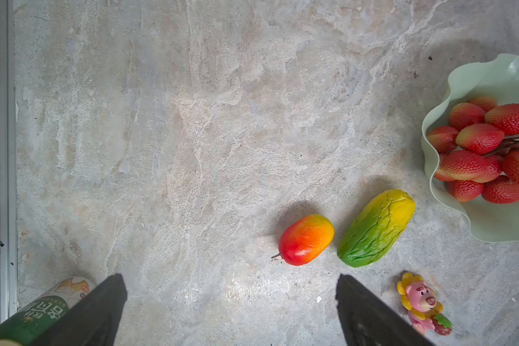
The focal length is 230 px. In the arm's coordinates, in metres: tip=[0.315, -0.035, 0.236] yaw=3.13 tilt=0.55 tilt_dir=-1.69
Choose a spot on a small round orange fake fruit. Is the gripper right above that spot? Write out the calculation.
Small round orange fake fruit: pixel (307, 237)
Where the gripper would land: (218, 206)
Gap right in the image ≈ 0.116 m
Gap up in the image ≈ -0.035 m
Image right, in the arm's axes = (cos(yaw), sin(yaw)) = (cos(3.13), sin(3.13)) = (-1.000, 0.012)
Image up, in the arm's axes = (-sin(yaw), cos(yaw)) = (-0.012, -1.000)
Move = gap right * image right + gap up * image up = 0.116 * (-1.000, 0.012) + (-0.035) * (-0.012, -1.000) = (-0.116, 0.036) m
Target = tip + move = (0.315, -0.035) + (-0.116, 0.036) = (0.199, 0.001) m
Distance to move = sqrt((-0.116)^2 + 0.036^2) = 0.121 m
Lined up (within 0.02 m)? 0.121 >= 0.02, so no
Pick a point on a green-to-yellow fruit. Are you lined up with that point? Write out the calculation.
Green-to-yellow fruit: pixel (374, 230)
Where the gripper would land: (218, 206)
Gap right in the image ≈ 0.206 m
Gap up in the image ≈ -0.027 m
Image right, in the arm's axes = (cos(yaw), sin(yaw)) = (cos(3.13), sin(3.13)) = (-1.000, 0.012)
Image up, in the arm's axes = (-sin(yaw), cos(yaw)) = (-0.012, -1.000)
Move = gap right * image right + gap up * image up = 0.206 * (-1.000, 0.012) + (-0.027) * (-0.012, -1.000) = (-0.206, 0.029) m
Target = tip + move = (0.315, -0.035) + (-0.206, 0.029) = (0.109, -0.006) m
Distance to move = sqrt((-0.206)^2 + 0.029^2) = 0.208 m
Lined up (within 0.02 m)? 0.208 >= 0.02, so no
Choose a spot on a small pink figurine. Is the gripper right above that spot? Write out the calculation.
Small pink figurine: pixel (421, 304)
Where the gripper would land: (218, 206)
Gap right in the image ≈ 0.282 m
Gap up in the image ≈ -0.125 m
Image right, in the arm's axes = (cos(yaw), sin(yaw)) = (cos(3.13), sin(3.13)) = (-1.000, 0.012)
Image up, in the arm's axes = (-sin(yaw), cos(yaw)) = (-0.012, -1.000)
Move = gap right * image right + gap up * image up = 0.282 * (-1.000, 0.012) + (-0.125) * (-0.012, -1.000) = (-0.280, 0.128) m
Target = tip + move = (0.315, -0.035) + (-0.280, 0.128) = (0.035, 0.093) m
Distance to move = sqrt((-0.280)^2 + 0.128^2) = 0.308 m
Lined up (within 0.02 m)? 0.308 >= 0.02, so no
